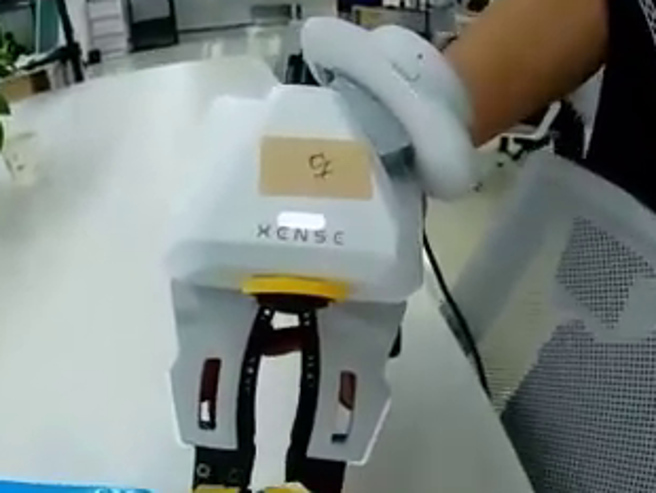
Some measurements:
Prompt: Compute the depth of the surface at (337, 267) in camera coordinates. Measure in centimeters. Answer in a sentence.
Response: The range from the camera to the surface at (337, 267) is 10.3cm.

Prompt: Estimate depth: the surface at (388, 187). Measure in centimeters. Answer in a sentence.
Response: The depth of the surface at (388, 187) is 10.8cm.

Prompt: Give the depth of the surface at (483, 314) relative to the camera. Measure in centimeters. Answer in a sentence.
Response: The camera sees the surface at (483, 314) at a depth of 36.0cm.

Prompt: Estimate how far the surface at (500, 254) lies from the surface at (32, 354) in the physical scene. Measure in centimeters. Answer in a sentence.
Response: As the crow flies, the surface at (32, 354) to the surface at (500, 254) is 40.1cm.

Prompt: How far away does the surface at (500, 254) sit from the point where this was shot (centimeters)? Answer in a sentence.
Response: The surface at (500, 254) lies at roughly 34.5cm from the camera.

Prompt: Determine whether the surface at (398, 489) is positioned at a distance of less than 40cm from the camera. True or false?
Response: True

